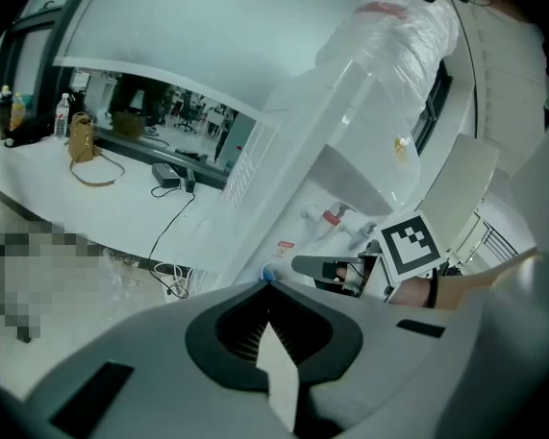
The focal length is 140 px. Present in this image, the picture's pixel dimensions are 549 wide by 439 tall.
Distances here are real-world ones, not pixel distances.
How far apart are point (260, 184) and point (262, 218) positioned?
0.046 metres

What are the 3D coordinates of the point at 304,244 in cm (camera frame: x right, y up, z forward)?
(5.9, -4.9, 28.2)

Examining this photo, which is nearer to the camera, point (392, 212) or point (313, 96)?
point (313, 96)

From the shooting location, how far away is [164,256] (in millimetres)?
513

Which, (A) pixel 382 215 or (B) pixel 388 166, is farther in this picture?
(A) pixel 382 215

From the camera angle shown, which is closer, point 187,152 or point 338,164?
point 338,164

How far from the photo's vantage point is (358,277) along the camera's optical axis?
15.6 centimetres

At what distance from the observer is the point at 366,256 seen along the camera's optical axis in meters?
0.151

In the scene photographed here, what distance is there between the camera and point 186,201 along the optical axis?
49.1 centimetres

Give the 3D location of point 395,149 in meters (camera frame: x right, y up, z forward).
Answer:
(0.174, 0.098, 0.161)

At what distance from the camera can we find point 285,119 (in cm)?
17.7

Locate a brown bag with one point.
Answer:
[81,143]

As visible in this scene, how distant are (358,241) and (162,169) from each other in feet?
2.304

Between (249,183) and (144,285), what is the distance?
2.252ft

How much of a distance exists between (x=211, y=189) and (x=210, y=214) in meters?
0.216

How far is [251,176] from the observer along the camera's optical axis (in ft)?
0.753

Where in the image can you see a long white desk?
[103,210]

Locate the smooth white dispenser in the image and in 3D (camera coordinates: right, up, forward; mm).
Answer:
(342, 153), at (77, 74, 147)

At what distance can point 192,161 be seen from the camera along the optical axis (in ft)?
2.318

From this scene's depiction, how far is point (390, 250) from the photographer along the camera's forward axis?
117mm
